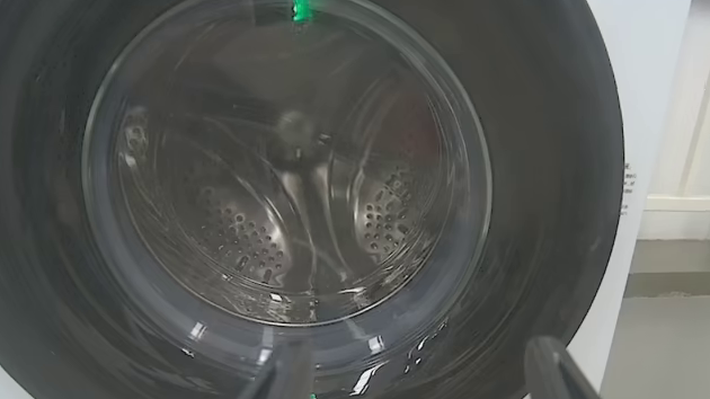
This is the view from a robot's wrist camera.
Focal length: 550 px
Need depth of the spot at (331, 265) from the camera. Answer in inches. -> around 18.7 inches
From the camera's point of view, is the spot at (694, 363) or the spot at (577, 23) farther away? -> the spot at (694, 363)
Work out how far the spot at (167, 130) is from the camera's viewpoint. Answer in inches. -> around 16.7 inches
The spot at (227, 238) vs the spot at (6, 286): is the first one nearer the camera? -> no
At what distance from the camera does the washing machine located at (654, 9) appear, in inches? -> around 16.0 inches
